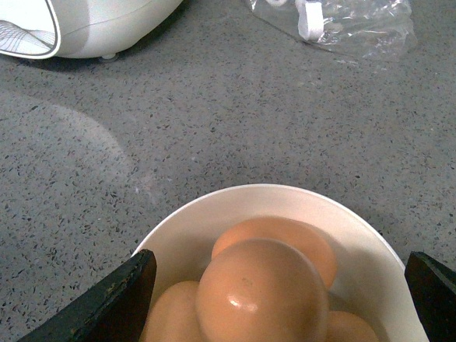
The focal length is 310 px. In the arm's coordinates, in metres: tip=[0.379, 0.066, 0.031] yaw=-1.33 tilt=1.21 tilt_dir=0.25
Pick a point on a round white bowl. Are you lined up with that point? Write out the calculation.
Round white bowl: at (369, 287)
Spot straight below the gripper: (274, 259)
Error right in the picture ~ 0.044 m
Error up in the picture ~ 0.006 m (as if seen from straight overhead; perspective puts the point's pixel below the landing spot)
Picture right, in the arm's axes = (cos(yaw), sin(yaw)) = (cos(-1.33), sin(-1.33)) = (0.238, -0.971)
Picture up, in the arm's axes = (-sin(yaw), cos(yaw)) = (0.971, 0.238)
Move = error right * picture right + error up * picture up = 0.044 * (0.238, -0.971) + 0.006 * (0.971, 0.238) = (0.016, -0.041) m
Target = tip + move = (0.379, 0.066) + (0.016, -0.041) = (0.395, 0.025) m
Distance to move = sqrt(0.016**2 + (-0.041)**2) = 0.044 m
Lined up (within 0.02 m)? 0.044 >= 0.02, so no
